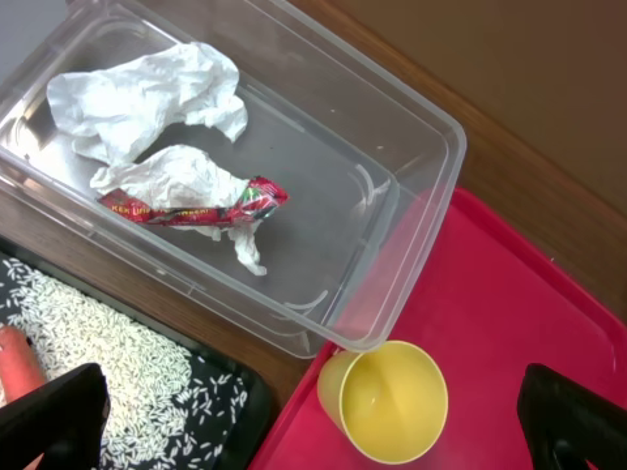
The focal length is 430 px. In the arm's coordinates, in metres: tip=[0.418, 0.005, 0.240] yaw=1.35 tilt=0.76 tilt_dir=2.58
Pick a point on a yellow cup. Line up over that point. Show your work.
Yellow cup: pixel (384, 402)
Spot straight below the gripper: (216, 357)
Offset right in the image ≈ 0.124 m
Offset up in the image ≈ -0.033 m
Image right, in the arm's axes = (cos(yaw), sin(yaw)) = (cos(1.35), sin(1.35)) = (0.219, 0.976)
Image up, in the arm's axes = (-sin(yaw), cos(yaw)) = (-0.976, 0.219)
Move = offset right * image right + offset up * image up = 0.124 * (0.219, 0.976) + (-0.033) * (-0.976, 0.219) = (0.059, 0.114) m
Target = tip + move = (0.418, 0.005) + (0.059, 0.114) = (0.477, 0.119) m
Length of the move = sqrt(0.059^2 + 0.114^2) = 0.128 m
Lined up to begin with (within 0.02 m)? 0.128 >= 0.02, so no
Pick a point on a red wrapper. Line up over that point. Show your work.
Red wrapper: pixel (265, 196)
Spot straight below the gripper: (216, 357)
Offset right in the image ≈ 0.022 m
Offset up in the image ≈ 0.112 m
Image right, in the arm's axes = (cos(yaw), sin(yaw)) = (cos(1.35), sin(1.35)) = (0.219, 0.976)
Image up, in the arm's axes = (-sin(yaw), cos(yaw)) = (-0.976, 0.219)
Move = offset right * image right + offset up * image up = 0.022 * (0.219, 0.976) + 0.112 * (-0.976, 0.219) = (-0.104, 0.046) m
Target = tip + move = (0.418, 0.005) + (-0.104, 0.046) = (0.314, 0.051) m
Length of the move = sqrt((-0.104)^2 + 0.046^2) = 0.114 m
Lined up to begin with (within 0.02 m)? 0.114 >= 0.02, so no
